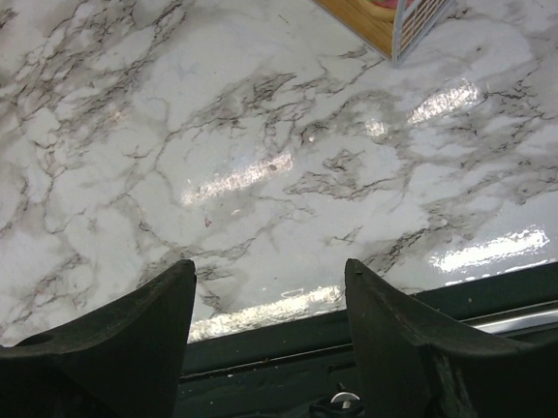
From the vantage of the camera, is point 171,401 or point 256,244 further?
point 256,244

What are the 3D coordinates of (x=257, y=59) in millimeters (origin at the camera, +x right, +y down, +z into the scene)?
(-19, -132, 338)

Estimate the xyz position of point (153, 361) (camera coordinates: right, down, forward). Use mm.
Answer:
(-33, 40, 99)

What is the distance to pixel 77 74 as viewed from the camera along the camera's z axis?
38.7cm

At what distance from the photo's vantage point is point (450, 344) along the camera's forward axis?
0.067 m

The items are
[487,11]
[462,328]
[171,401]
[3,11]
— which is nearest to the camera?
[462,328]

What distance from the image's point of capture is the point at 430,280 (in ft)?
1.019

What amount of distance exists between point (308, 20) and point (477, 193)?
0.199 meters

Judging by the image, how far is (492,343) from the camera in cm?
6.6

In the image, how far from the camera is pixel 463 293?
1.001 feet

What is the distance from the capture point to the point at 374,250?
12.64 inches

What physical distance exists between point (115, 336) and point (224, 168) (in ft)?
0.924

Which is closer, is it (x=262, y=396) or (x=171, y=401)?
(x=171, y=401)

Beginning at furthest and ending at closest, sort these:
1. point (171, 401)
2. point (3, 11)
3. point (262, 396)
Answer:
point (3, 11), point (262, 396), point (171, 401)

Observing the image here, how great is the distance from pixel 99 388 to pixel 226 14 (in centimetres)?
34.3

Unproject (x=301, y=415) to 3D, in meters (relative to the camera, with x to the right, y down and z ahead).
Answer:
(0.021, 0.192, 0.345)

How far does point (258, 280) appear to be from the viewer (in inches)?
13.79

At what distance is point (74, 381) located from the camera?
0.062m

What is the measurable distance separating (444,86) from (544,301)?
187 millimetres

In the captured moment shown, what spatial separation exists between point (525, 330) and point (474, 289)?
0.160ft

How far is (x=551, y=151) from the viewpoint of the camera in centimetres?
28.2

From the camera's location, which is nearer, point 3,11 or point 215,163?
point 215,163

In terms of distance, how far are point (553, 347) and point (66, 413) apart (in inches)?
2.76
